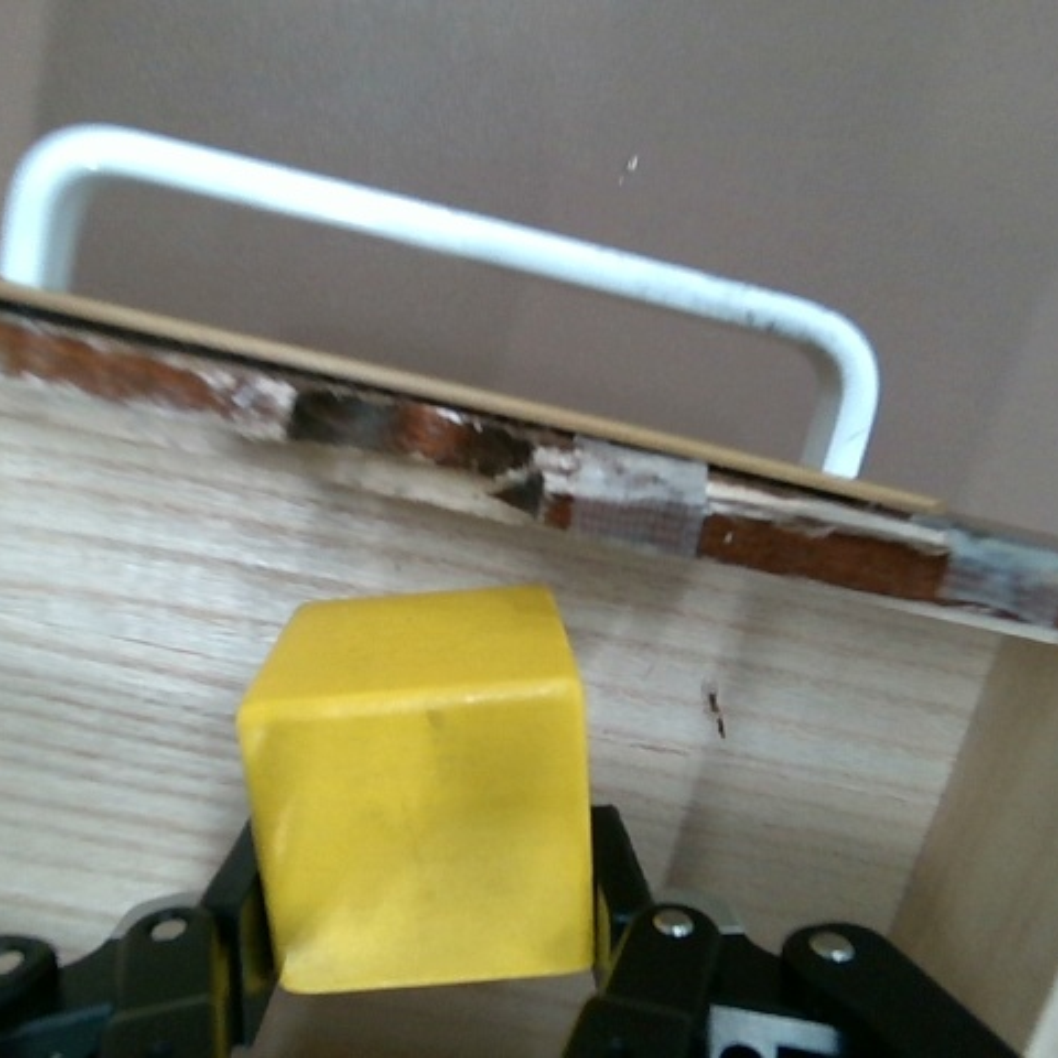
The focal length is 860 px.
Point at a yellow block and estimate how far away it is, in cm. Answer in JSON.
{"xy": [419, 785], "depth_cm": 12.1}
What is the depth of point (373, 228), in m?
0.15
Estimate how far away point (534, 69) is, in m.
0.28
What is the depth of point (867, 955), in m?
0.10
